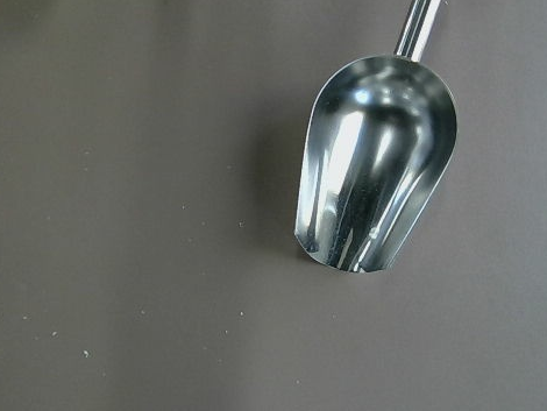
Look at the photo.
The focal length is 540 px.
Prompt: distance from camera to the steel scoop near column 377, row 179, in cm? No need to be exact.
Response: 37 centimetres

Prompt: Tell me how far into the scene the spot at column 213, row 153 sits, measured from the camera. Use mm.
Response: 397 millimetres

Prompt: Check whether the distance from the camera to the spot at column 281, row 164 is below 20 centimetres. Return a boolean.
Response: false

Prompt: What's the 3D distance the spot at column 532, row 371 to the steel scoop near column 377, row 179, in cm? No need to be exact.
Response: 17 centimetres

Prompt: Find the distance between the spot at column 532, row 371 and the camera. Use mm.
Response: 361 millimetres

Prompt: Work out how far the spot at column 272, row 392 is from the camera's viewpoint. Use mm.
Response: 373 millimetres

